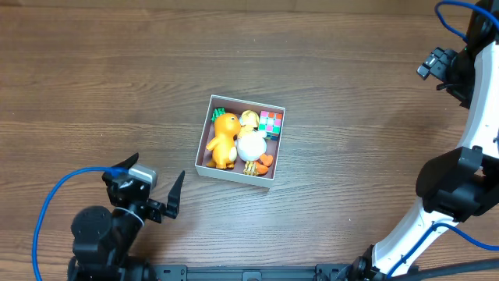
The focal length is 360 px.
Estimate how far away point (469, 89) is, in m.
0.696
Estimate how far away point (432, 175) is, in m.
0.539
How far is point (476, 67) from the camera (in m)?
0.559
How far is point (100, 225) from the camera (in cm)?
51.0
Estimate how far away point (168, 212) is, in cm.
66.4
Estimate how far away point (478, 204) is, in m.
0.525
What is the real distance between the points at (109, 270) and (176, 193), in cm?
16.0
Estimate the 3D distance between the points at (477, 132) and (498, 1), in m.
0.265
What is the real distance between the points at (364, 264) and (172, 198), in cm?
40.4
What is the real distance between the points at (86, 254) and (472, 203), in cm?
56.3
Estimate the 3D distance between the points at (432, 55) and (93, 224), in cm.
71.3
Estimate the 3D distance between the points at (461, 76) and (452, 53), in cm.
7.9
